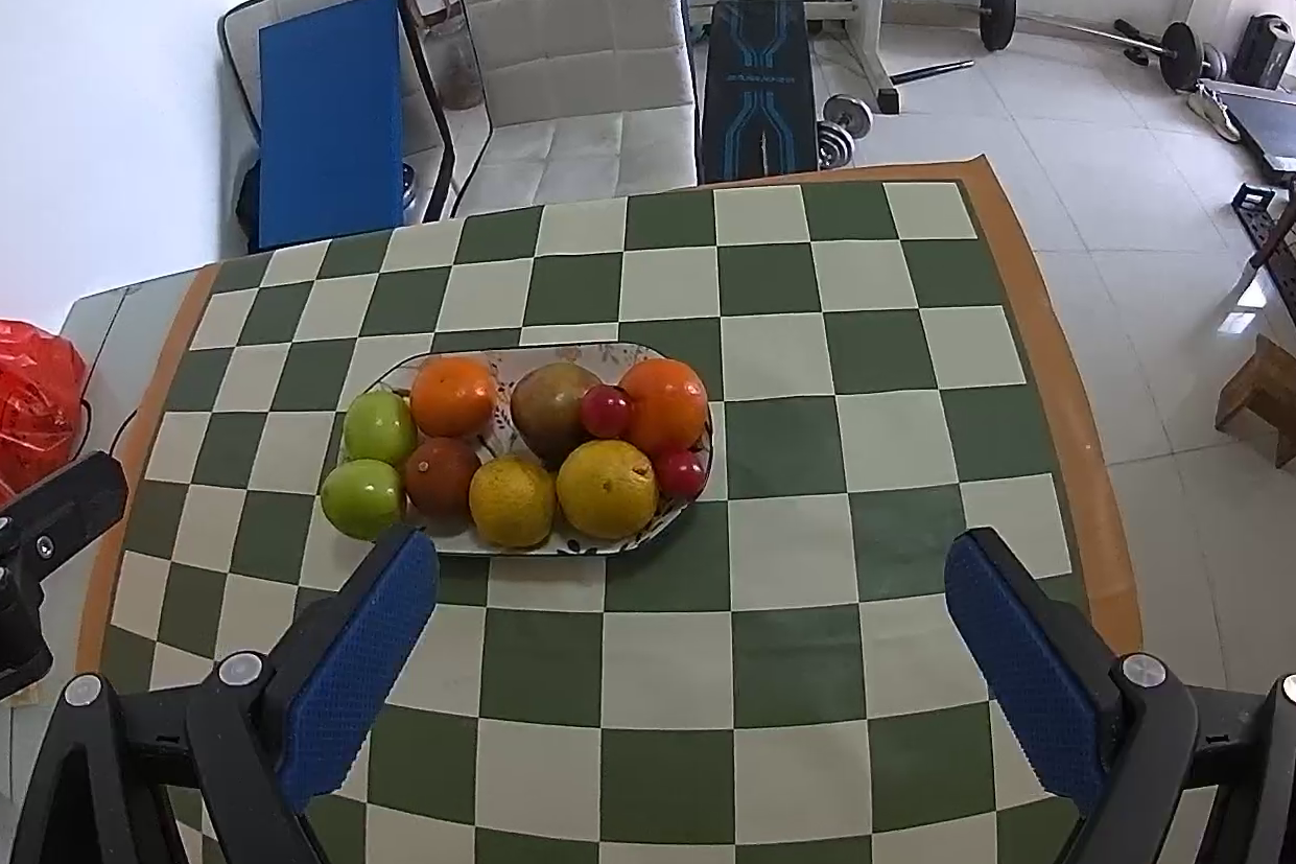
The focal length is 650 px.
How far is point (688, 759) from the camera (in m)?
0.33
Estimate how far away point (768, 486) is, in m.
0.42
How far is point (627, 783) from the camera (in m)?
0.32
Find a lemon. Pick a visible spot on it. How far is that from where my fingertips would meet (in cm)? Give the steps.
Where the fingertips would meet: at (693, 528), depth ≈ 12.9 cm
Lemon: at (609, 492), depth ≈ 36.1 cm
Forward = object depth - fingertip depth = 36.1 - 12.9 = 23.2 cm
Right of the fingertips ≈ -4.6 cm
Down from the fingertips ≈ 4.5 cm
Total distance = √(forward² + right² + down²) = √(23.2² + (-4.6)² + 4.5²) = 24.1 cm
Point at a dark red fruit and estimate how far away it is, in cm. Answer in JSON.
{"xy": [603, 413], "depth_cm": 38.5}
